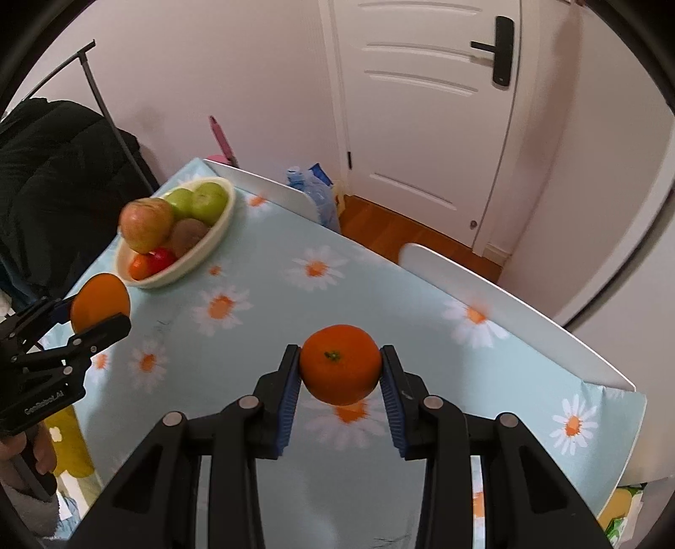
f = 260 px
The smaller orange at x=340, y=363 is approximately 3.4 centimetres in width.
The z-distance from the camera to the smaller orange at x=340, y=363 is 9.7 centimetres.
